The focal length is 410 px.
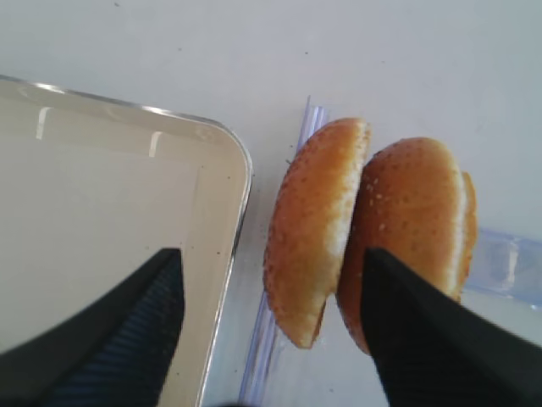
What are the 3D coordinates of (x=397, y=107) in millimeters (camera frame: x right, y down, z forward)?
(70, -47, 232)

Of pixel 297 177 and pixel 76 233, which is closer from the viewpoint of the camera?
pixel 297 177

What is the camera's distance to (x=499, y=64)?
0.227 meters

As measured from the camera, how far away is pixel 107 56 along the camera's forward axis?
0.248 metres

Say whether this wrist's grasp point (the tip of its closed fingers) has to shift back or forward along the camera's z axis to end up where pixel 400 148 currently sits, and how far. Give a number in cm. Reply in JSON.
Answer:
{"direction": "forward", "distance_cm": 4.3}

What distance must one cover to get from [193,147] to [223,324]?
10.4 cm

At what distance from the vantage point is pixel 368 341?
0.377 feet

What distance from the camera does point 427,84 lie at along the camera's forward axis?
0.231 m

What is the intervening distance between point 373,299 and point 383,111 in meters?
0.148

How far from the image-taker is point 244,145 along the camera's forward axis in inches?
8.98

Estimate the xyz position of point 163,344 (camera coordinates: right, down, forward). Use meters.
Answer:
(-0.027, 0.038, 0.104)

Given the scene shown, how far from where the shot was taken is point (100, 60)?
248 millimetres

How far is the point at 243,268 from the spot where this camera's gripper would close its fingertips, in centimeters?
12.1

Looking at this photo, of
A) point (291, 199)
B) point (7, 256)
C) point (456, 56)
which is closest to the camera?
point (291, 199)

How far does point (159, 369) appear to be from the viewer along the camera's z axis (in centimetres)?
10.1

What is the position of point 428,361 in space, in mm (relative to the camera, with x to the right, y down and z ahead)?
(29, 32, 77)

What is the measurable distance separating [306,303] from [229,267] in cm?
11.2

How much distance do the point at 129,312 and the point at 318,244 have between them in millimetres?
62

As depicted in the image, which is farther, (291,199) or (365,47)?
(365,47)

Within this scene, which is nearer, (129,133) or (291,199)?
(291,199)

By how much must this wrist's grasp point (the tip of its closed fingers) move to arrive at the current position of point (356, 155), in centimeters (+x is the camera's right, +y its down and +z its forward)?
(2.8, -3.7, 1.5)

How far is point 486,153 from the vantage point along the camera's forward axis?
0.746 ft

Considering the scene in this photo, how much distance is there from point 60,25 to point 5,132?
7.2 cm

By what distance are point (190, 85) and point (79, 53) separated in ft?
0.232

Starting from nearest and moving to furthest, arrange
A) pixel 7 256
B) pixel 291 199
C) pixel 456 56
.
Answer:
pixel 291 199 < pixel 456 56 < pixel 7 256

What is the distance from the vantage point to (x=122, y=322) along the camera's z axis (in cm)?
7.9

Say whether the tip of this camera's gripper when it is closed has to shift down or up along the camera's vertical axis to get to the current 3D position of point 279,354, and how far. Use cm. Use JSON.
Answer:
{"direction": "down", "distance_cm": 6.9}
